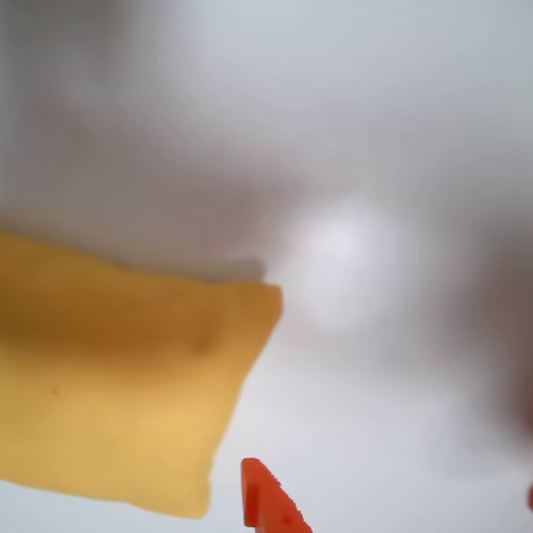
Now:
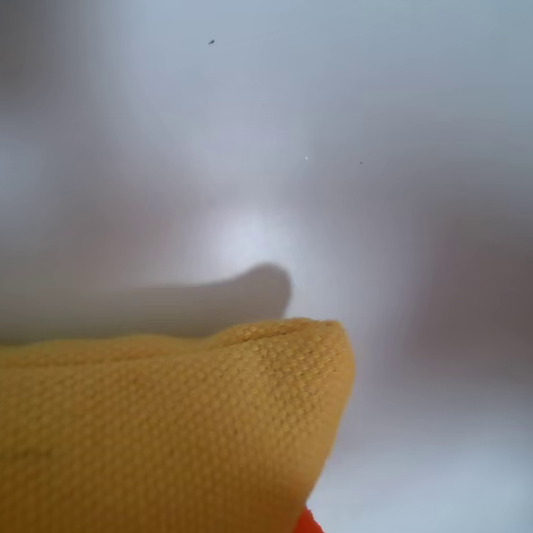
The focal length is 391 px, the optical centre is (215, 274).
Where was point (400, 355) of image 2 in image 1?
[368, 343]
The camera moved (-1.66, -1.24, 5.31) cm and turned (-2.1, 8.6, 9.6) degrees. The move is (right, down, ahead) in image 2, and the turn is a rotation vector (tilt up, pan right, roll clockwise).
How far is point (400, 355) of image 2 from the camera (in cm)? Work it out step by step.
Match in image 1: (368, 343)
Lens distortion: small
Without the rotation = (368, 343) rotated by (2.1, -8.6, -9.6) degrees = (311, 305)
Parallax in x = 311 - 400 = -89 px
Pixels from centre = 311 - 215 = 96 px
Depth = (focal length * move right - pixels from centre * move ahead) / parallax = (391 * (-1.66) - 96 * 5.31) / (-89) = (-649.06 - 509.76) / (-89) = -1158.82 / (-89) = 13.0 cm
